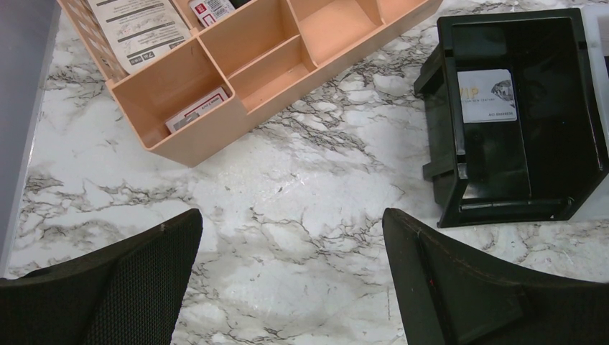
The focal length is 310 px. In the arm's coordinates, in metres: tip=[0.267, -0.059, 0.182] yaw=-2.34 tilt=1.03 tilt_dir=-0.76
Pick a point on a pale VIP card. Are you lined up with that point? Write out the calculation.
Pale VIP card: at (485, 85)
Where the gripper would land if it went straight down: (303, 220)
Offset right in the image ≈ 0.195 m
Offset up in the image ≈ 0.140 m
Image right, in the arm's axes = (cos(yaw), sin(yaw)) = (cos(-2.34), sin(-2.34)) = (-0.696, -0.718)
Image up, in the arm's axes = (-sin(yaw), cos(yaw)) = (0.718, -0.696)
Move = offset right · image right + offset up · image up = 0.195 · (-0.696, -0.718) + 0.140 · (0.718, -0.696) = (-0.035, -0.237) m
Target = tip + move = (0.267, -0.059) + (-0.035, -0.237) = (0.232, -0.296) m
Length of the move = √((-0.035)² + (-0.237)²) = 0.240 m
Lined up (within 0.02 m)? 0.240 ≥ 0.02, so no
